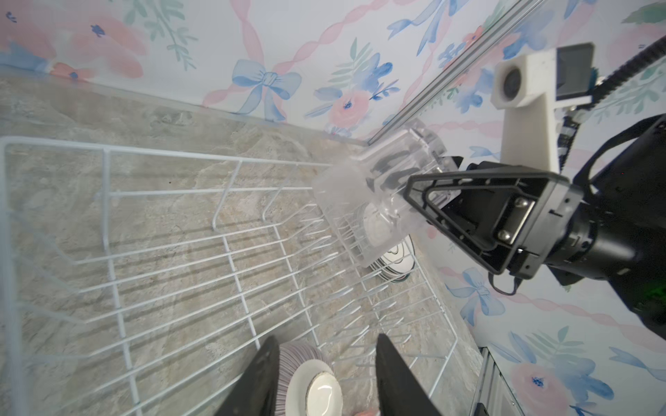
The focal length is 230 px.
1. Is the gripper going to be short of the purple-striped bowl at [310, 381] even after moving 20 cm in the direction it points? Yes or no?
No.
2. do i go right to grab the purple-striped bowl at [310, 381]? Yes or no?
No.
